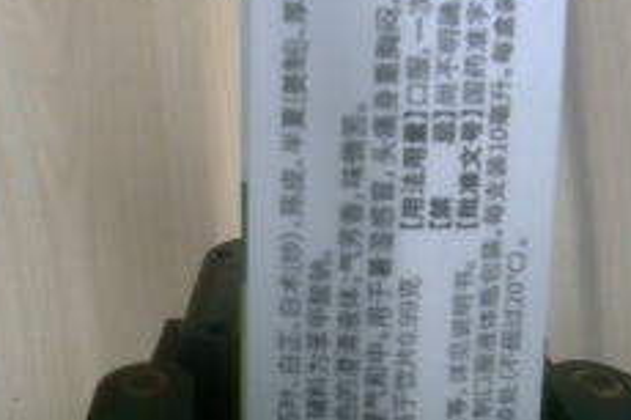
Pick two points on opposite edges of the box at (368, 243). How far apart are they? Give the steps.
Real size ≈ 3.3 cm
Endpoints: (246, 243), (553, 245)
Size in the image = √((553 − 246)² + (245 − 243)²) = 307 px
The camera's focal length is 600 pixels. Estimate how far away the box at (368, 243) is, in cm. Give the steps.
Distance from the camera = focal length × real size ÷ size in the image = 600 × 3.3 ÷ 307 = 6.4 cm
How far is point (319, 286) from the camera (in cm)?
6.1
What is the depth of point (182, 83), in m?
0.270
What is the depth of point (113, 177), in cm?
27.2
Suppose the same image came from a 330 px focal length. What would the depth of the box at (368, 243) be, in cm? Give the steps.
Distance from the camera = focal length × real size ÷ size in the image = 330 × 3.3 ÷ 307 = 3.5 cm
